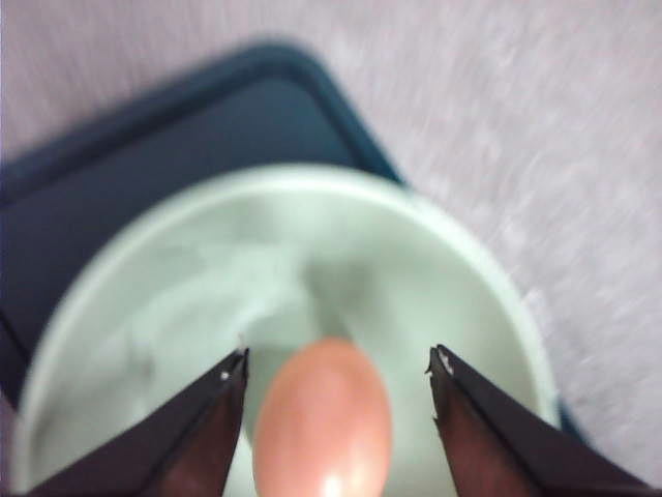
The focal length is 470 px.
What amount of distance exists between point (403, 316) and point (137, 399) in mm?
89

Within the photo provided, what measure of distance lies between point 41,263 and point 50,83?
0.249 ft

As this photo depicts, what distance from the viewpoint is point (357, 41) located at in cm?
22.4

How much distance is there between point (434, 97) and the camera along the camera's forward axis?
22.4 centimetres

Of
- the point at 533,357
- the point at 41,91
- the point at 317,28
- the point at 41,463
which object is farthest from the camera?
the point at 317,28

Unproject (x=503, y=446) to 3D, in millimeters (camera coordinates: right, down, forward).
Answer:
(27, 34, 82)

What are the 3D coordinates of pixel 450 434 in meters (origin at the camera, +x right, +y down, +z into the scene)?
(0.024, 0.043, 0.108)

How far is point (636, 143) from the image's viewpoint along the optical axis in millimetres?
239

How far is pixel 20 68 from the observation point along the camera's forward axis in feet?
0.628

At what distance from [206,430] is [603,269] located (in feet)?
0.641

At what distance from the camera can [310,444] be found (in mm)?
134

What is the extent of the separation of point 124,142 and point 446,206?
13.8 cm

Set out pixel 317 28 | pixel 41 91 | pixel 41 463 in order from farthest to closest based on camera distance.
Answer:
pixel 317 28
pixel 41 91
pixel 41 463

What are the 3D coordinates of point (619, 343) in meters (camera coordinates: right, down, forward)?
(0.123, 0.043, 0.211)

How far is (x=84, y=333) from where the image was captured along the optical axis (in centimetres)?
11.8

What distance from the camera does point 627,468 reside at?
7.78 inches

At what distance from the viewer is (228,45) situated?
0.211 metres

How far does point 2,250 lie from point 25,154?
36mm

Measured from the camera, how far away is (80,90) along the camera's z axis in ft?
0.636

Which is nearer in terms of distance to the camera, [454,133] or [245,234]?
[245,234]

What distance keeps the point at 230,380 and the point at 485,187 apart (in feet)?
0.510

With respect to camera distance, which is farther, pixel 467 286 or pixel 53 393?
pixel 467 286
